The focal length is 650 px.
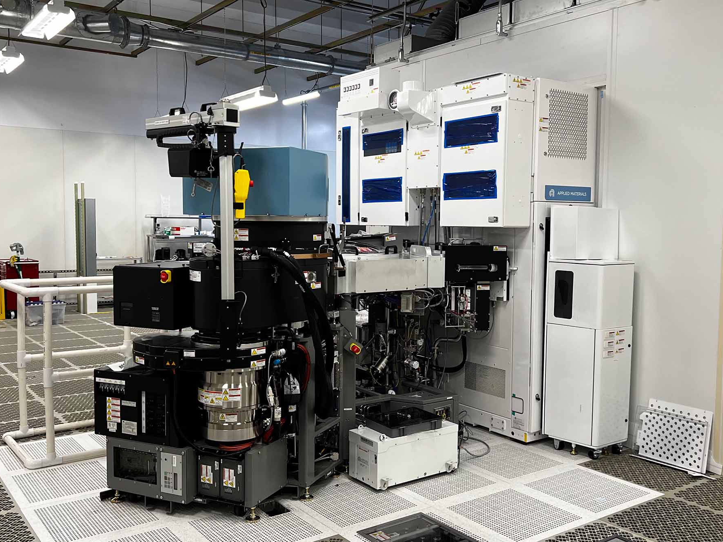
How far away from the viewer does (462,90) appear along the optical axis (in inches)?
178

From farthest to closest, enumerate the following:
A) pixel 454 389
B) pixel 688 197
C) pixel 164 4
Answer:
pixel 164 4 > pixel 454 389 > pixel 688 197

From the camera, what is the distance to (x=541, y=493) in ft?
12.3

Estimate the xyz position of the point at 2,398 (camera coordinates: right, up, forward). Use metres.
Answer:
(-3.07, -1.09, 5.49)

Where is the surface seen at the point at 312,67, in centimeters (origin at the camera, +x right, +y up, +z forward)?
(-79, 327, 1037)

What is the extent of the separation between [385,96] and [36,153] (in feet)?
25.8

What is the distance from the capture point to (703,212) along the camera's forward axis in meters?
4.09

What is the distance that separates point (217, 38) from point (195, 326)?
7.30 meters

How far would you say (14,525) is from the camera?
127 inches

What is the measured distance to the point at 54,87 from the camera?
1062 centimetres

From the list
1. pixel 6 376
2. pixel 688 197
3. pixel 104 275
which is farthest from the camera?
pixel 104 275

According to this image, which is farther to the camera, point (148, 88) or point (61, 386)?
point (148, 88)

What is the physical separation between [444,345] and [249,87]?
8.79 metres

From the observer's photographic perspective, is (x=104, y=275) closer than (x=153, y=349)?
No

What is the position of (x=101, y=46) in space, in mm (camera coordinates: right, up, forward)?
(-4365, 3771, 10781)

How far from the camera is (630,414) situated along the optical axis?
4.49m

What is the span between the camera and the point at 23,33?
6.90 m

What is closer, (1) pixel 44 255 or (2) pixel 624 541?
(2) pixel 624 541

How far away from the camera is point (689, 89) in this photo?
13.5 feet

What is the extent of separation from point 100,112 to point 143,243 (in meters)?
2.35

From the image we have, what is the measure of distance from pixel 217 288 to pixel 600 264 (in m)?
2.49

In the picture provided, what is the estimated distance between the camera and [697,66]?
409cm

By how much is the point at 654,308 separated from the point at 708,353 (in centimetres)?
44
